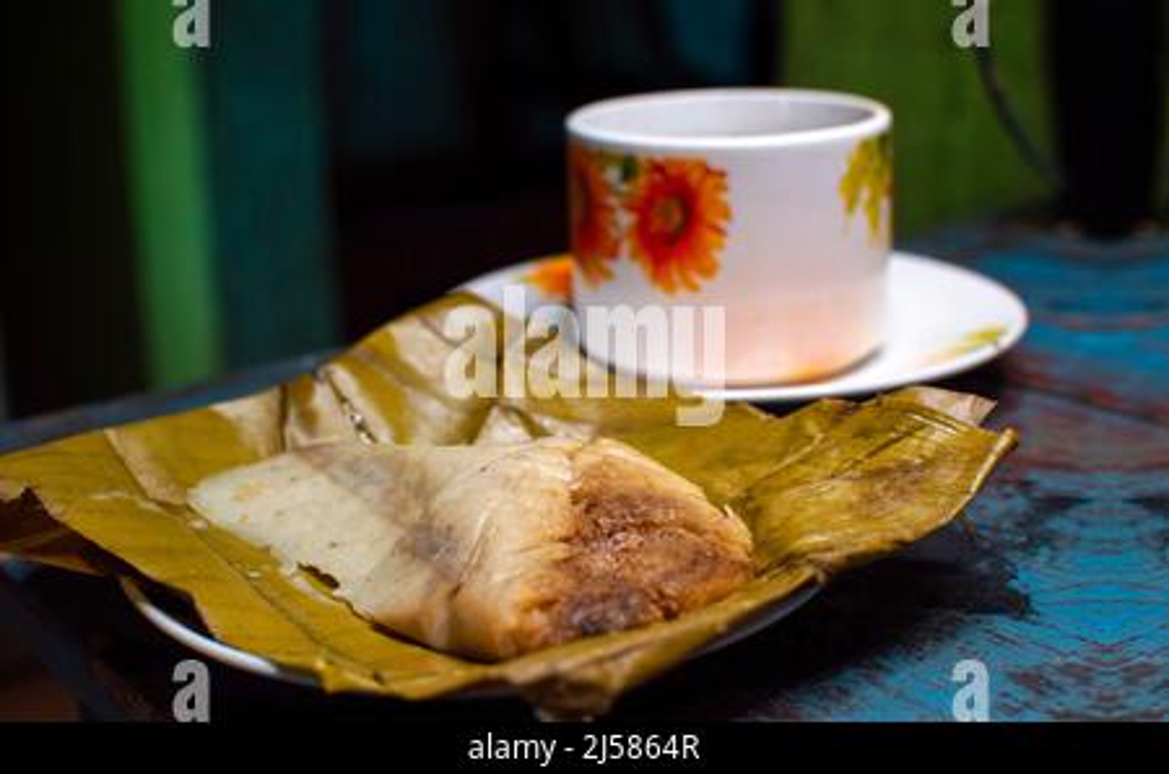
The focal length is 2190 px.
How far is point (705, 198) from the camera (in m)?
0.56
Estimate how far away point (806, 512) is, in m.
0.45
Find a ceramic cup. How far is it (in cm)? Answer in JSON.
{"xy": [736, 224], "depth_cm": 55.5}
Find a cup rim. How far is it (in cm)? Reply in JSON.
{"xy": [728, 141], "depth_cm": 55.1}
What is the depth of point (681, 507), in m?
0.45
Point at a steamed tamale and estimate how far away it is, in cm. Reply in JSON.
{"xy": [492, 538], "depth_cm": 43.7}
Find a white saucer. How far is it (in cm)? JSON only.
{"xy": [915, 331], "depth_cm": 60.7}
